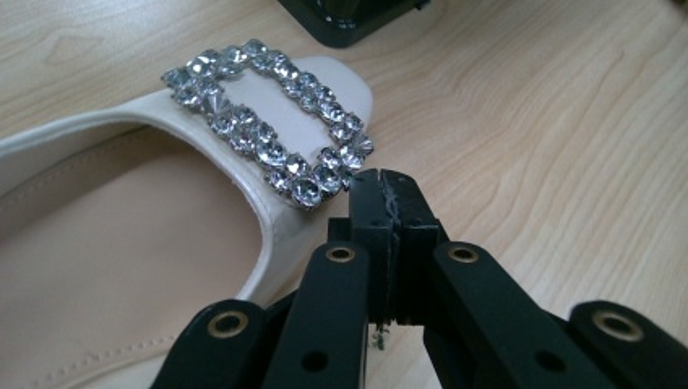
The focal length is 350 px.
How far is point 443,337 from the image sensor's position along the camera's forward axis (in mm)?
73

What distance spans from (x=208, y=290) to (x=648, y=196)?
0.733ft

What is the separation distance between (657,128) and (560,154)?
85 mm

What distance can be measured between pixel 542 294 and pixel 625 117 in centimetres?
13.4

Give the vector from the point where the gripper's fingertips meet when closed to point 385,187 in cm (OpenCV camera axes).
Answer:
(0.2, -0.4, -1.0)

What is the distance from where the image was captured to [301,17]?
0.17 meters

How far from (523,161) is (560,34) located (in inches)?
4.19

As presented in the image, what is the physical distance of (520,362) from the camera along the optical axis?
0.156ft

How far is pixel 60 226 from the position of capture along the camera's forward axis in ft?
0.37

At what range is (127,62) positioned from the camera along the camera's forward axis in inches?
5.42

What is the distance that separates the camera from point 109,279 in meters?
0.11

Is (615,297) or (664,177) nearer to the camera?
(615,297)

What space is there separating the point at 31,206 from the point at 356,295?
0.12 m

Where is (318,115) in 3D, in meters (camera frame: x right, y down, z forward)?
(-0.008, -0.025, 0.110)

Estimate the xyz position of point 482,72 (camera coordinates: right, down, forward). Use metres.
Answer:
(0.074, -0.066, 0.189)

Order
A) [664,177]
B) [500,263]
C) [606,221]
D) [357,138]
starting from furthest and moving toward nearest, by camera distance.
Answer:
1. [664,177]
2. [606,221]
3. [500,263]
4. [357,138]

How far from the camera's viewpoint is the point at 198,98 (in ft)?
0.31

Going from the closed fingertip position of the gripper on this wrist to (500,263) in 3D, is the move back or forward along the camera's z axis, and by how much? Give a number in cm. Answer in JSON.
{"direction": "forward", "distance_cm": 3.8}

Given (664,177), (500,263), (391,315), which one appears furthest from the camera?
(664,177)

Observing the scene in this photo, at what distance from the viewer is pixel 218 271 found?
0.12 meters

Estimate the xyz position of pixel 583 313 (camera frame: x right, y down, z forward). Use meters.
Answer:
(0.041, 0.020, 0.059)

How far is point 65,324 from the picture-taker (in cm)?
10.4

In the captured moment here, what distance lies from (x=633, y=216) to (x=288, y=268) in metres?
0.18

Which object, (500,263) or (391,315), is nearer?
(391,315)

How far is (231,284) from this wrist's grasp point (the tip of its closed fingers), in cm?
5.7

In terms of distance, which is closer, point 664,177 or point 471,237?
point 471,237

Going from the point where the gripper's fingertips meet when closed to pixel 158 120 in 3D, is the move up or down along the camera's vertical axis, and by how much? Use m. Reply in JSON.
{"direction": "up", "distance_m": 0.021}
